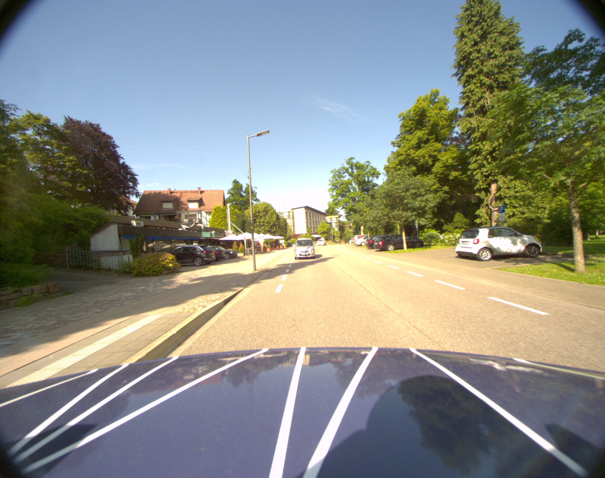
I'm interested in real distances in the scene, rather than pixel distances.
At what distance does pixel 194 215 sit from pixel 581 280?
179 ft

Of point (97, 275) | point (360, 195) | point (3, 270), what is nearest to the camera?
point (3, 270)

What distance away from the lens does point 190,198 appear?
166ft

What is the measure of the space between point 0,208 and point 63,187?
34.9 m

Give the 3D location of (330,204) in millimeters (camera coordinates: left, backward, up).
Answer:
(-6047, -48343, 8436)

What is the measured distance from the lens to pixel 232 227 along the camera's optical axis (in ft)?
144

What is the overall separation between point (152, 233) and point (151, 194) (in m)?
43.2

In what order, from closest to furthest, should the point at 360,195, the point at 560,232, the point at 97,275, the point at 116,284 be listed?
1. the point at 116,284
2. the point at 97,275
3. the point at 560,232
4. the point at 360,195

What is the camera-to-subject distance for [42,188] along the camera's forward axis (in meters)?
22.2

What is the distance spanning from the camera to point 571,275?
6.82m

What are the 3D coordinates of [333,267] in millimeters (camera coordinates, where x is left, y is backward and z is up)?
(-1645, -11783, -1465)

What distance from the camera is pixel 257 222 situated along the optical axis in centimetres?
4606

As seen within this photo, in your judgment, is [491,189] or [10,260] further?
[491,189]

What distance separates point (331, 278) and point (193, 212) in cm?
4857

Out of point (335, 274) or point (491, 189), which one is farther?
point (491, 189)

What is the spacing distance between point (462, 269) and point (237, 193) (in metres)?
70.5

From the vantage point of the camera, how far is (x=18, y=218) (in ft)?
21.2

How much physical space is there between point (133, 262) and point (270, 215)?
118 feet

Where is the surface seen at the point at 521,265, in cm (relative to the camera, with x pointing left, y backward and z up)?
(-896, -874, -97)

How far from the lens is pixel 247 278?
9.80 meters

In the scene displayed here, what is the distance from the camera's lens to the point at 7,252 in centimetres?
624

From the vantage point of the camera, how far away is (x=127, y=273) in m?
10.5

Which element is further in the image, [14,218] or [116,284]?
[116,284]
